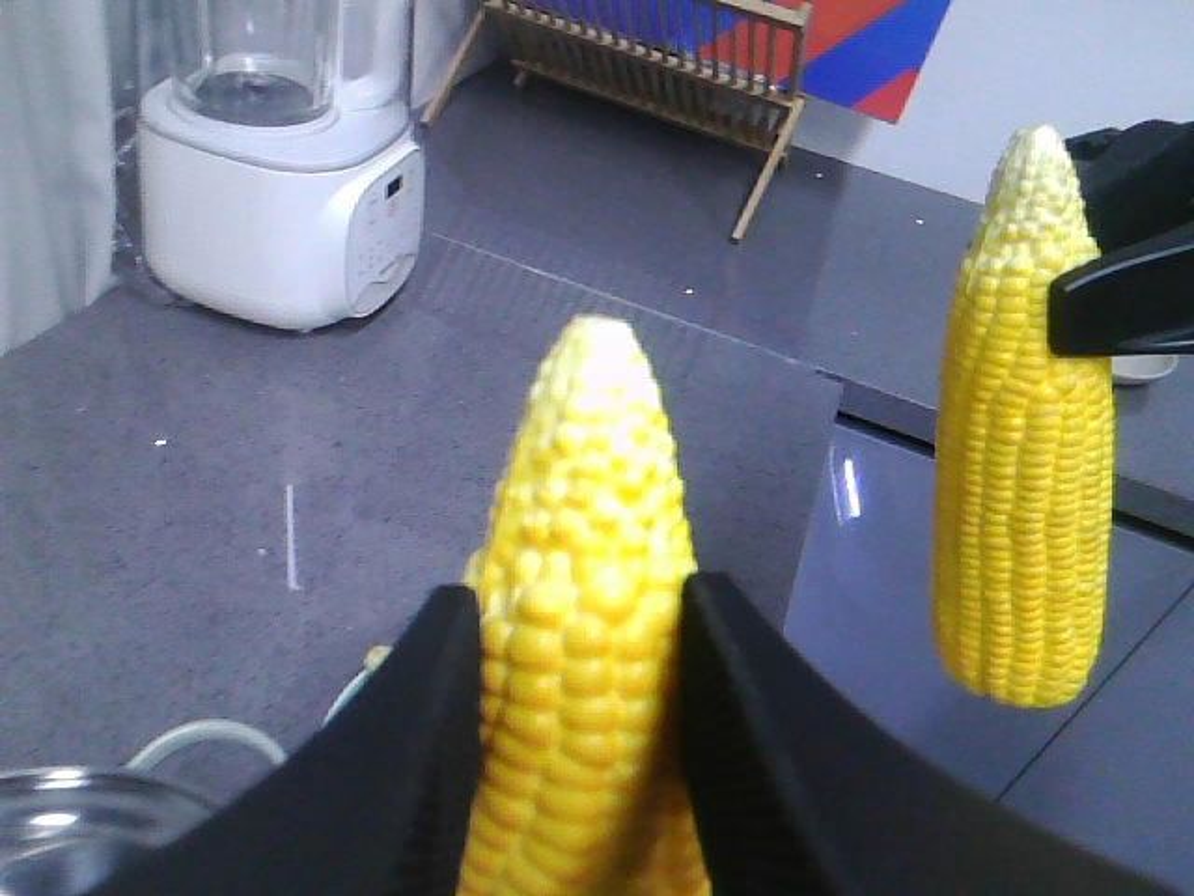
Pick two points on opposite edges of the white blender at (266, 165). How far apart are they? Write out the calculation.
Actual span ≈ 22.0 cm
Endpoints: (140, 165), (422, 165)
Span in the image = 422 - 140 = 282 px
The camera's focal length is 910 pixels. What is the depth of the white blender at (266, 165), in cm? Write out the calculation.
Distance = focal length * actual span / span in the image = 910 * 22.0 / 282 = 71.0 cm
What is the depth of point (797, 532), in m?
0.71
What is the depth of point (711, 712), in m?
0.10
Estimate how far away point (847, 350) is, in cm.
92.8
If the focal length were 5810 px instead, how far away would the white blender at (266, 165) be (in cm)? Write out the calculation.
Distance = focal length * actual span / span in the image = 5810 * 22.0 / 282 = 453.3 cm
